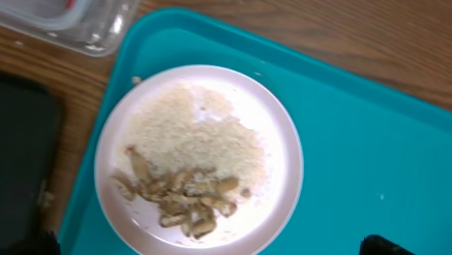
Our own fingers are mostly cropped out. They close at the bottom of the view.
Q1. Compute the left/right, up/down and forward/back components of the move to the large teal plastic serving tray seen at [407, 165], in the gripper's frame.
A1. 207 mm to the right, 99 mm down, 209 mm forward.

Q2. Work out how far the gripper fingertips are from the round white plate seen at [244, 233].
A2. 222 mm.

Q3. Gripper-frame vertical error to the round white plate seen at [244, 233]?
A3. 147 mm down.

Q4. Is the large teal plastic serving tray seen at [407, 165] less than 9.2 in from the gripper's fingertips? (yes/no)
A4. No.

